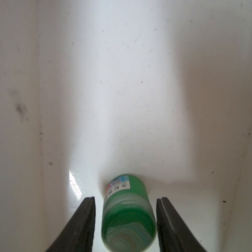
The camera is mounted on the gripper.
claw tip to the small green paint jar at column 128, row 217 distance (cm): 1.3
